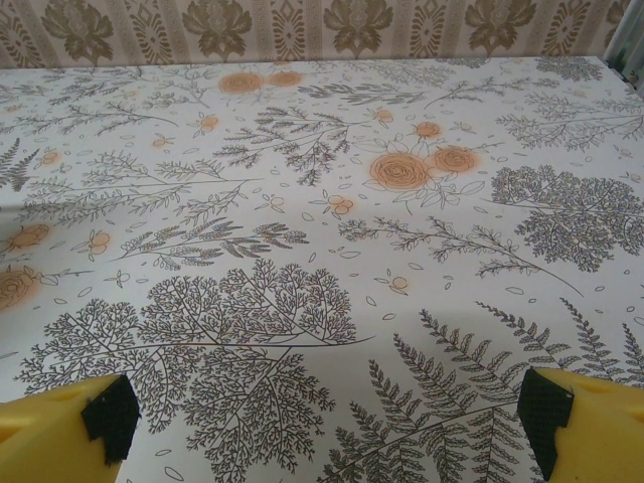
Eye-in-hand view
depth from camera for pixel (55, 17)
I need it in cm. Pixel (55, 17) appears at a camera distance of 38.3 centimeters.
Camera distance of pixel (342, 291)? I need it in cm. Pixel (342, 291) appears at a camera distance of 20.4 centimeters.
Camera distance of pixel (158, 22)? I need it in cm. The distance between the lens and pixel (158, 22) is 38.7 centimeters.
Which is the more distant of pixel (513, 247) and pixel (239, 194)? When pixel (513, 247) and pixel (239, 194) are compared by camera distance, the farther is pixel (239, 194).
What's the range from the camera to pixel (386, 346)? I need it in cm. The z-distance from the camera to pixel (386, 346) is 18.3 centimeters.
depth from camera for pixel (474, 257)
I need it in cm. From the viewpoint of this photo, pixel (474, 257) is 21.6 centimeters away.
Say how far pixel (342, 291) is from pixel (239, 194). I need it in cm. The real-world distance between pixel (342, 291) and pixel (239, 194) is approximately 9.9 centimeters.
